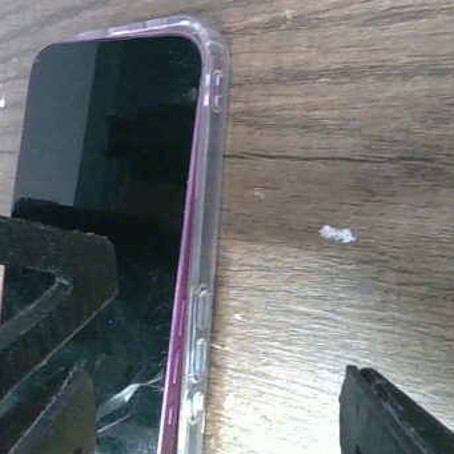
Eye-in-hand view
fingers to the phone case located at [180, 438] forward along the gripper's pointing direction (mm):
39
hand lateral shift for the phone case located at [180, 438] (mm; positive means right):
-11
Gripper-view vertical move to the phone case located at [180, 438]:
down
